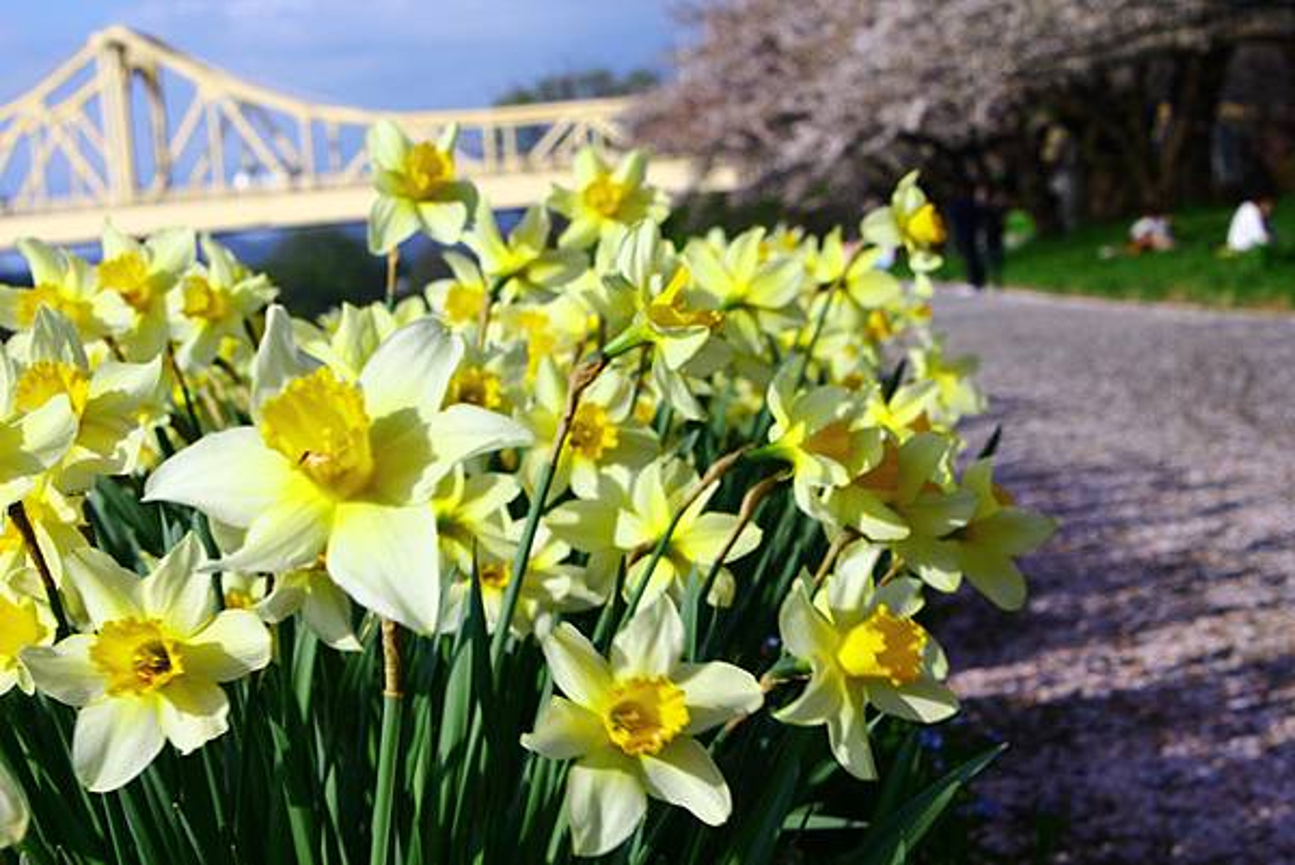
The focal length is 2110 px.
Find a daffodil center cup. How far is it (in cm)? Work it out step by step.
Pixel: (322, 432)
Edge pixels: (288, 385), (363, 488)
Size in the image = √((363 - 288)² + (488 - 385)²) = 127 px
Physical size ≈ 3.1 cm
Distance from the camera = focal length × physical size / size in the image = 2110 × 3.1 / 127 = 51.5 cm
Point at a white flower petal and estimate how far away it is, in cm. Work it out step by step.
Pixel: (225, 477)
Edge pixels: (145, 484), (296, 473)
Size in the image = √((296 - 145)² + (484 - 473)²) = 151 px
Physical size ≈ 3.7 cm
Distance from the camera = focal length × physical size / size in the image = 2110 × 3.7 / 151 = 51.7 cm
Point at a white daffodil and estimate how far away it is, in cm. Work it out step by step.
Pixel: (344, 467)
Edge pixels: (145, 497), (521, 428)
Size in the image = √((521 - 145)² + (497 - 428)²) = 382 px
Physical size ≈ 9.4 cm
Distance from the camera = focal length × physical size / size in the image = 2110 × 9.4 / 382 = 51.9 cm
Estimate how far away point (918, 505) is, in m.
0.658
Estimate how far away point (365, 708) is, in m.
0.672
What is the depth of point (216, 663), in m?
0.560
